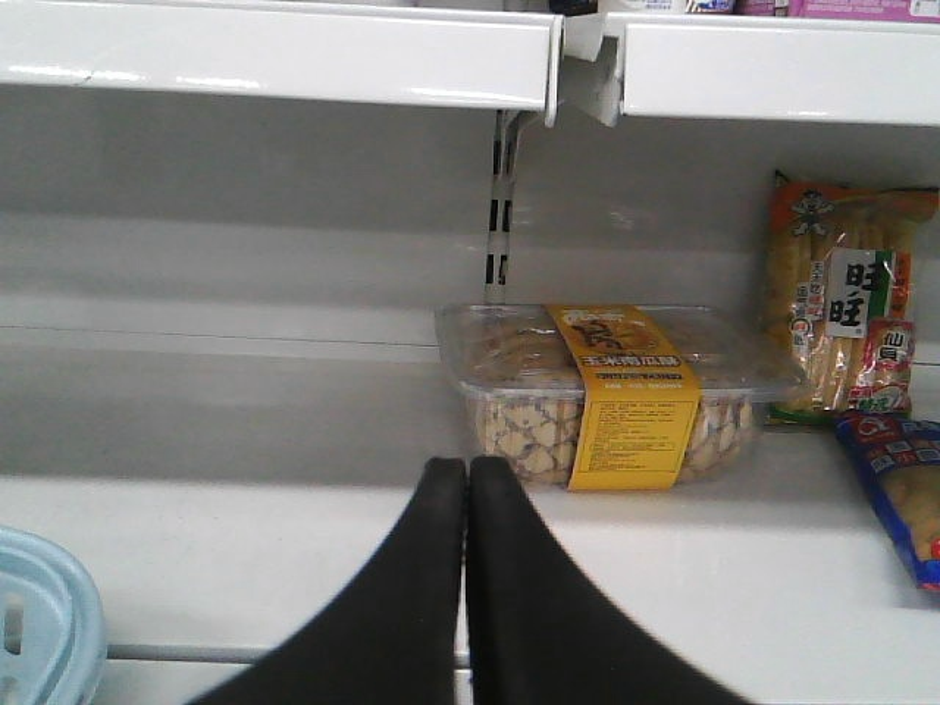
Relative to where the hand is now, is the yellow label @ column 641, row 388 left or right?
Right

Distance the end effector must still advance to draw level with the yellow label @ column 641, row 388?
Around 0.301 meters

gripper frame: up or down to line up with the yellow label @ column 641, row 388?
Down

